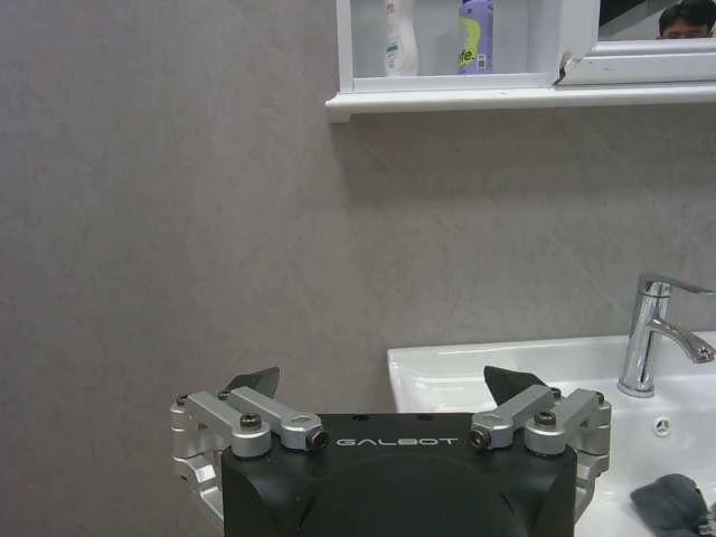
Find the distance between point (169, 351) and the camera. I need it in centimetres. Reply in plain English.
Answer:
The camera sees point (169, 351) at a depth of 72.0 centimetres.
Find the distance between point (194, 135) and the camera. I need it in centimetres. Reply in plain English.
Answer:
The camera sees point (194, 135) at a depth of 65.1 centimetres.
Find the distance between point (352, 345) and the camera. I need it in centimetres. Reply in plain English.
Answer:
The camera sees point (352, 345) at a depth of 73.5 centimetres.
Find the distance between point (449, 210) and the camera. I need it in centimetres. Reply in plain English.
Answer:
The camera sees point (449, 210) at a depth of 69.2 centimetres.
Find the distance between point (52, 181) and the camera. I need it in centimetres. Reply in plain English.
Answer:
The camera sees point (52, 181) at a depth of 65.4 centimetres.
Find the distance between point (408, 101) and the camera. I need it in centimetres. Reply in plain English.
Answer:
The camera sees point (408, 101) at a depth of 54.3 centimetres.
